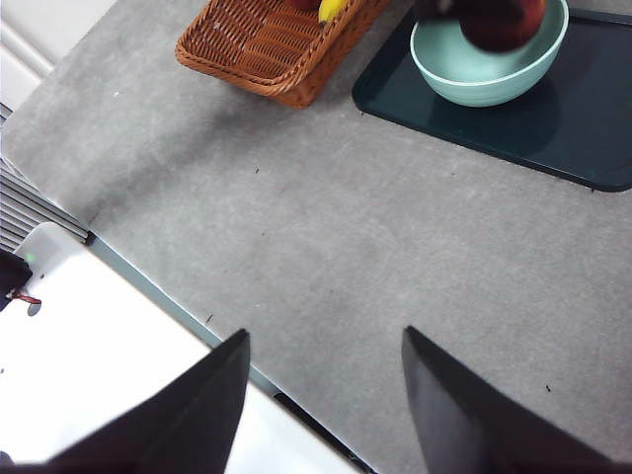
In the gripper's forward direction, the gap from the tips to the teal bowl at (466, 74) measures 13.1 in.
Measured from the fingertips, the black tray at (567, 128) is 12.7 in away.
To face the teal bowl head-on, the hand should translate 5.2 in right and 2.4 in up.
